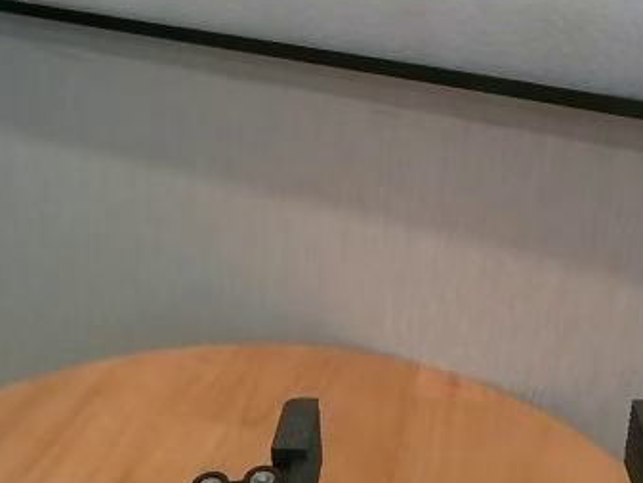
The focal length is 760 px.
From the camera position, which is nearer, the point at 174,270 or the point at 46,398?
the point at 46,398

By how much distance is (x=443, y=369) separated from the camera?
1.988ft

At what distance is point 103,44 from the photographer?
651 millimetres

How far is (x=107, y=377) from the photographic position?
602mm

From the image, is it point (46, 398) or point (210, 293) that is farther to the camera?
point (210, 293)

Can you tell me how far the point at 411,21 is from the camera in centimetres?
48.9

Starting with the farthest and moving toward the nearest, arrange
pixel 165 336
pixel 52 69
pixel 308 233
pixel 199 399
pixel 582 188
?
pixel 165 336, pixel 52 69, pixel 308 233, pixel 199 399, pixel 582 188

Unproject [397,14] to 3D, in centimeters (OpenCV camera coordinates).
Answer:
(5.1, -15.0, 49.2)

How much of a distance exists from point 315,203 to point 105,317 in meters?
0.296

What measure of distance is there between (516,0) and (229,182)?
11.43 inches

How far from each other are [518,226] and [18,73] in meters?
0.474

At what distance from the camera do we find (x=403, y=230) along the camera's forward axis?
57.5 cm

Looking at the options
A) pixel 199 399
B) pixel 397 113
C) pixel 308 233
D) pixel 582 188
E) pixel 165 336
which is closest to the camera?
pixel 582 188

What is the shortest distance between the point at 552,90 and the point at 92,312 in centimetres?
53.2

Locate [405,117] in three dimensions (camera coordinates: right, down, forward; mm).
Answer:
(61, -89, 538)

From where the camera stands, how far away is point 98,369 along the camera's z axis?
61.0 centimetres

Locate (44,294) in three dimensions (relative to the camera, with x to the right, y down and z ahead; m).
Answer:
(-0.281, 0.054, 0.821)

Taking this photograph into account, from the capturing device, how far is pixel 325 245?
0.618 metres

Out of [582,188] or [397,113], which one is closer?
[582,188]

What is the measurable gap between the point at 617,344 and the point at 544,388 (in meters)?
0.072

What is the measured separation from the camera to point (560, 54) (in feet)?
1.469

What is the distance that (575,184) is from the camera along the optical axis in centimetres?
49.3

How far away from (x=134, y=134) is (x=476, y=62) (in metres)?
0.326
